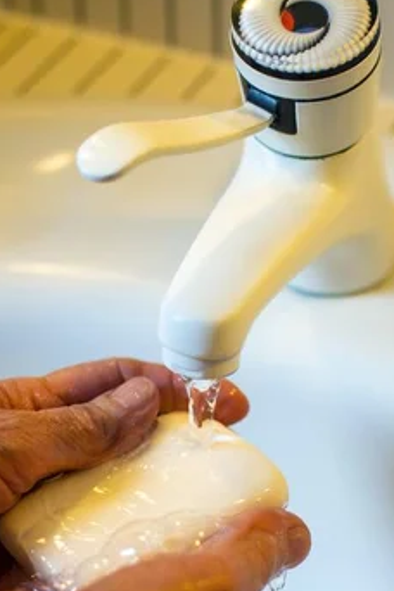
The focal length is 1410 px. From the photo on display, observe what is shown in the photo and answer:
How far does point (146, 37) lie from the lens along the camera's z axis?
80 cm

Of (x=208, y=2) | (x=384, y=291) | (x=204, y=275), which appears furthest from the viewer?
(x=208, y=2)

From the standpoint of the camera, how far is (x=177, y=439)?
1.78 feet

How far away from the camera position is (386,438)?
58 centimetres

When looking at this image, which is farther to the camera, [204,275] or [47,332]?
[47,332]

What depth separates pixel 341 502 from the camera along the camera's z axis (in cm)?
60

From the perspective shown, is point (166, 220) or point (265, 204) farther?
point (166, 220)

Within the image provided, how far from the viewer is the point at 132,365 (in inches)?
22.7

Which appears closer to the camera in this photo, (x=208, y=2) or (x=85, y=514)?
(x=85, y=514)

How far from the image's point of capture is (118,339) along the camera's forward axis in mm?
626

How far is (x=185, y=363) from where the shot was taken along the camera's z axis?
488 mm

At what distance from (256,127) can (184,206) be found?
14 centimetres

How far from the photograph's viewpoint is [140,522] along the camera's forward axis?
51 centimetres

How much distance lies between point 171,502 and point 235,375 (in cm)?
10

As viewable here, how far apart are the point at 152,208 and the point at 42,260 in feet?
0.19

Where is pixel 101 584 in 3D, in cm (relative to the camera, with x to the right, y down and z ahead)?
(-3, 9, 44)

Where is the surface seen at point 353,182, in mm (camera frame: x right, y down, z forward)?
(60, -44, 545)

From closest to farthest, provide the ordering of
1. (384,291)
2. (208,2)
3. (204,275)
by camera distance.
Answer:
(204,275) → (384,291) → (208,2)

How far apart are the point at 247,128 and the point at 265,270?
0.05 m

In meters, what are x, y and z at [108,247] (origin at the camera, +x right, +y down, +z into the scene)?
(-0.04, -0.02, 0.63)

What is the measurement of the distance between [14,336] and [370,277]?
16cm

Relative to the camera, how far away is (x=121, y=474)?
0.54 m

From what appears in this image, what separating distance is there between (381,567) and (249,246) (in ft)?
0.59
